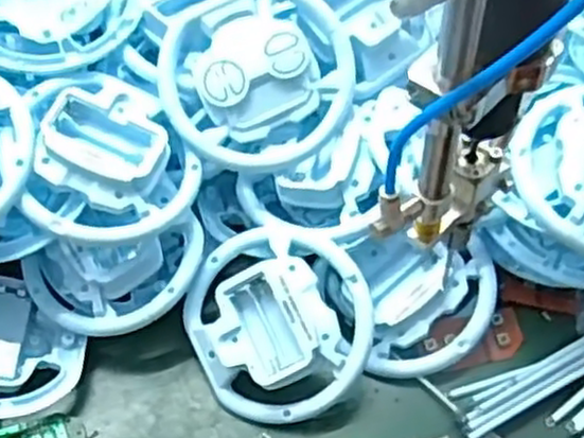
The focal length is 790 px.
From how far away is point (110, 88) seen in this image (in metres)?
0.437

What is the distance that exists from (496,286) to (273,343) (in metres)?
0.132

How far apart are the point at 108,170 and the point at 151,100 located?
0.052 metres

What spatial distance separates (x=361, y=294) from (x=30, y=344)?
18.7 cm

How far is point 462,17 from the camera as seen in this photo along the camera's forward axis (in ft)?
0.835

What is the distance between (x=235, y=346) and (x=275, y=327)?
2.3cm

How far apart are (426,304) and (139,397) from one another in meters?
0.168

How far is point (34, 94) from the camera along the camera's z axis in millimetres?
432

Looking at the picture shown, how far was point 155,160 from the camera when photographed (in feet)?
1.376

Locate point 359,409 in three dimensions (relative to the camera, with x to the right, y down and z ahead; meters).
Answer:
(0.038, 0.107, 0.437)

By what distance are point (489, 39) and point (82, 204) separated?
235 millimetres

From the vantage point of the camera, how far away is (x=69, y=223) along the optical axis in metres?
0.405

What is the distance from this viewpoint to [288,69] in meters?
0.440

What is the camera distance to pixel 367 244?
1.503 ft

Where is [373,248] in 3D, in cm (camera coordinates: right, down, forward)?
(4.7, 1.8, 45.8)

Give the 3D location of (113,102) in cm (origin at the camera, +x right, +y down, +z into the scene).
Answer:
(-9.4, -6.1, 42.7)

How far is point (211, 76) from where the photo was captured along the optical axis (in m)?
0.439

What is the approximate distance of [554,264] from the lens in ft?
1.442
